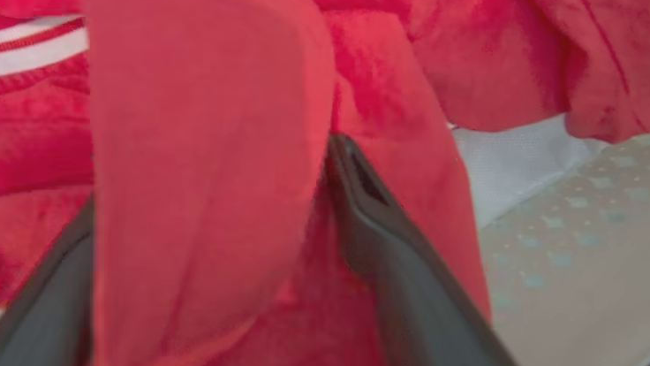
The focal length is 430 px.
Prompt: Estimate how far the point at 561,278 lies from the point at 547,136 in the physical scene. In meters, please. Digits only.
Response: 0.064

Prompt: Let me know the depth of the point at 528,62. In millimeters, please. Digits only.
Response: 144

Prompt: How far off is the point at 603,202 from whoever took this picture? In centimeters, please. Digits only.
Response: 18.1

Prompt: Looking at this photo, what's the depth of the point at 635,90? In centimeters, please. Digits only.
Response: 14.0

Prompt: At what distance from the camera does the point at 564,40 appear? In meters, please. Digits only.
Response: 0.140

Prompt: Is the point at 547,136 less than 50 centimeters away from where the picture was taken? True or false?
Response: True

